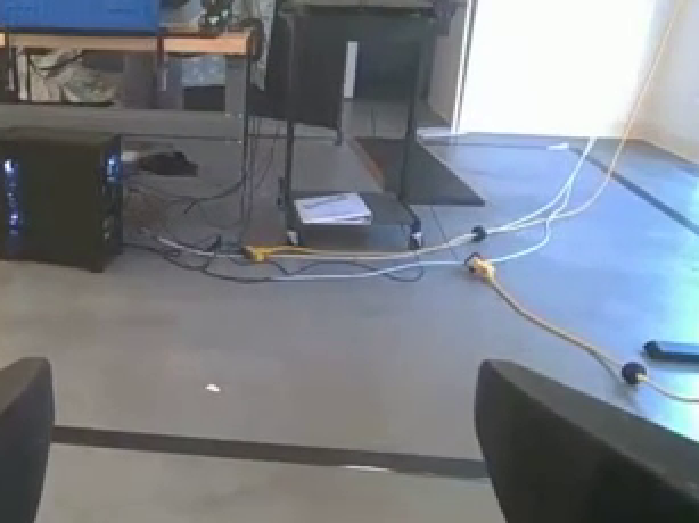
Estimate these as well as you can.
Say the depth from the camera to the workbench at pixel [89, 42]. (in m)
2.44 m
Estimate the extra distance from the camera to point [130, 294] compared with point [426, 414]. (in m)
0.47 m
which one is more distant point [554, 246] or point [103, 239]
Point [554, 246]
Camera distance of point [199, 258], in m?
2.87 m
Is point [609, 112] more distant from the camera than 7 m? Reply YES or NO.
NO
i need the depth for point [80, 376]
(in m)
1.97 m
